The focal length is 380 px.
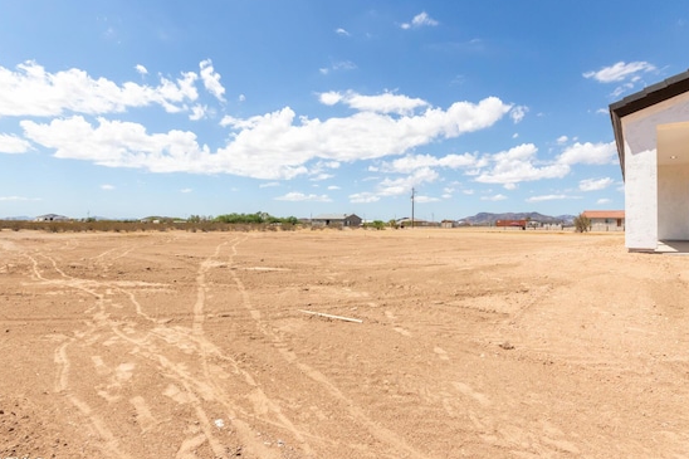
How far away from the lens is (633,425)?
9.73 ft

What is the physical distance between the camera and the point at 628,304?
5.98 m

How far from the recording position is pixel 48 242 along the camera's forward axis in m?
22.5

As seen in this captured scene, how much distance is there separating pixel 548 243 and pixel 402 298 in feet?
56.3

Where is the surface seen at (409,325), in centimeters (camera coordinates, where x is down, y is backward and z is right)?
(148, -587, 102)

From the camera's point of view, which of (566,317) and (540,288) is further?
(540,288)

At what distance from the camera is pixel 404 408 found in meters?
3.36

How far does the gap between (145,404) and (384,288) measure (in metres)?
5.78

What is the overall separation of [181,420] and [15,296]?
7301mm

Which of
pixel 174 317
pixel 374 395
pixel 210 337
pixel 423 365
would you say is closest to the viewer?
pixel 374 395

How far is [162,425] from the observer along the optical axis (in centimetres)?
316

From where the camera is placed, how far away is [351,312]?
6709 millimetres

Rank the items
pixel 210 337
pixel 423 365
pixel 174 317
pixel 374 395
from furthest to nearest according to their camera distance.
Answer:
pixel 174 317 → pixel 210 337 → pixel 423 365 → pixel 374 395

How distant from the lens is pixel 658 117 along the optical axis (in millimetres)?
9265

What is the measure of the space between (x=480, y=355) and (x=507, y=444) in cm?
184

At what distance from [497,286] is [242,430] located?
653cm

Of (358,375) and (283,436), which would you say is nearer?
(283,436)

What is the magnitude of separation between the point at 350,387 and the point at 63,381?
2916 millimetres

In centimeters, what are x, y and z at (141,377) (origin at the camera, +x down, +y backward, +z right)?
(156, -409, -212)

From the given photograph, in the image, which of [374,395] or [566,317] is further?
[566,317]

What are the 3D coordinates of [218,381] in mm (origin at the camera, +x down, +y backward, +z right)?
(1562, -3979, -1289)

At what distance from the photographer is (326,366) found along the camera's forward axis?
435cm

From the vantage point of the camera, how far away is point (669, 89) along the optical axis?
8913mm
